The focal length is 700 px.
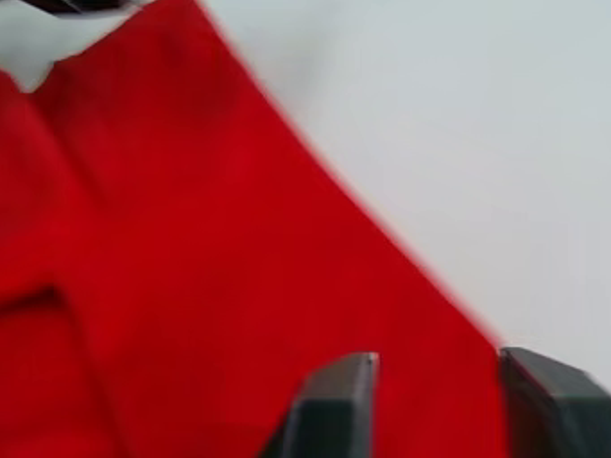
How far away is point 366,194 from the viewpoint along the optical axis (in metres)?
0.240

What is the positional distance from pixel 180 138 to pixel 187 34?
0.065 m

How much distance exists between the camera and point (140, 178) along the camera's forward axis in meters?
0.245

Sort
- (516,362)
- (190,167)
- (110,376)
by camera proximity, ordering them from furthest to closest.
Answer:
(190,167)
(110,376)
(516,362)

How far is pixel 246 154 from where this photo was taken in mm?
250

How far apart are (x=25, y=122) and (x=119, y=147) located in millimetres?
38

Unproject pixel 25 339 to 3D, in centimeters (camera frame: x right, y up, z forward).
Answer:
(-7.5, -3.0, 19.9)

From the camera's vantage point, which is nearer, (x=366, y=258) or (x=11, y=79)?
(x=366, y=258)

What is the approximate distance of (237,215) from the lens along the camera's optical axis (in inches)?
8.88

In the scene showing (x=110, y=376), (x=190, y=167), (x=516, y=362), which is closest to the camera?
(x=516, y=362)

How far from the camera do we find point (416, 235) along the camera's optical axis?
0.717ft

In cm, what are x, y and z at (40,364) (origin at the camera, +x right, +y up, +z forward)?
(-6.9, -3.6, 19.1)

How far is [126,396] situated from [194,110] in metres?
0.130

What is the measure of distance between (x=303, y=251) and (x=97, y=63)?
140 mm

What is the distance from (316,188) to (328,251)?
3.2cm

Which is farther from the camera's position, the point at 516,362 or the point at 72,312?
the point at 72,312

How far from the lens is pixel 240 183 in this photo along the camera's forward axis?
238 millimetres

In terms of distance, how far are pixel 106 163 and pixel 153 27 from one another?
84mm

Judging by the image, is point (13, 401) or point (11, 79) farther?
point (11, 79)

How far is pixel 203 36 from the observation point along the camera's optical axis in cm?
30.1

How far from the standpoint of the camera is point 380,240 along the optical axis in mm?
212

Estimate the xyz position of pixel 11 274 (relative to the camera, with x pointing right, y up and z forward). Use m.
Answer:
(-0.084, -0.014, 0.213)

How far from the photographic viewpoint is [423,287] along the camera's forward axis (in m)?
0.193
